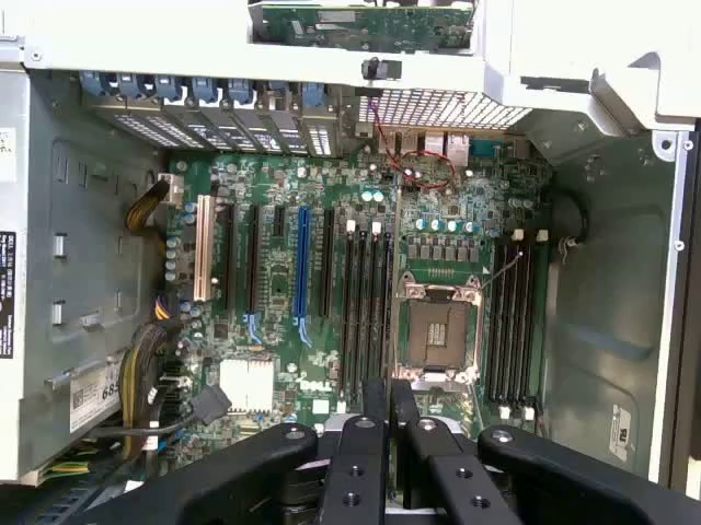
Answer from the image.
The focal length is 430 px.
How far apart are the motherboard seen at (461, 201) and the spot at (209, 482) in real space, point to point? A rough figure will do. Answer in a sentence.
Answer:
Taking depth into account, the motherboard seen at (461, 201) and the spot at (209, 482) are 0.32m apart.
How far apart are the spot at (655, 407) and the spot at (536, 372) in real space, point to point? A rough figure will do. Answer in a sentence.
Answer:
Taking depth into account, the spot at (655, 407) and the spot at (536, 372) are 0.14m apart.
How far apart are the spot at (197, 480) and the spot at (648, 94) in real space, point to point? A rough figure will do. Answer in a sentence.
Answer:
Taking depth into account, the spot at (197, 480) and the spot at (648, 94) are 0.26m apart.
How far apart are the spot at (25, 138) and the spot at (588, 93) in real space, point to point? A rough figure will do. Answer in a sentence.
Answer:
Taking depth into account, the spot at (25, 138) and the spot at (588, 93) are 0.29m apart.
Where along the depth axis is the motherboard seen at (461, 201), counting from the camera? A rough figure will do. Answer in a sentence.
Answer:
Relative to the camera, the motherboard seen at (461, 201) sits at a depth of 0.36m.
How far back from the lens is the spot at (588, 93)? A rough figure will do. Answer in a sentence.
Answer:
The distance from the camera to the spot at (588, 93) comes out to 0.23m.
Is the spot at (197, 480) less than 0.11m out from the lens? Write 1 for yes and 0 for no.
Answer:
1
